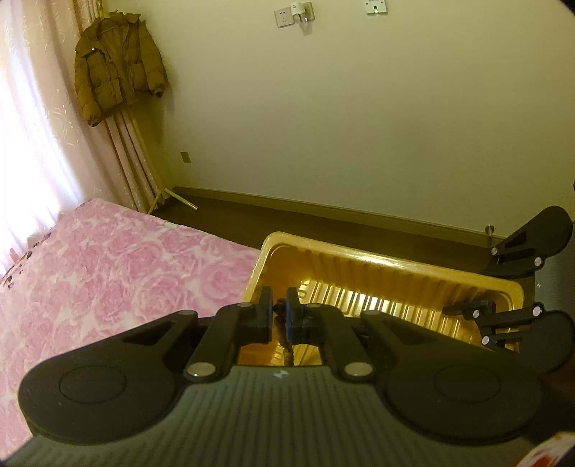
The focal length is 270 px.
What is the distance between the camera and the spot at pixel (486, 218) in cm? Return JSON.
Answer:
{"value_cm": 95.7}
Can you tell how far the spot at pixel (221, 77) is from the camera in cm? Return JSON.
Answer:
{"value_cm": 123.3}
The spot at pixel (486, 218) to the spot at pixel (298, 74), how far in cm? Return JSON.
Answer:
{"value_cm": 107.3}
Need depth of the spot at pixel (209, 1) from the camera. (Unit: cm) Return JSON.
Answer:
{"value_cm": 94.5}
What's the camera depth reading for the spot at pixel (462, 291) in cm? Return JSON.
Answer:
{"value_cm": 18.7}
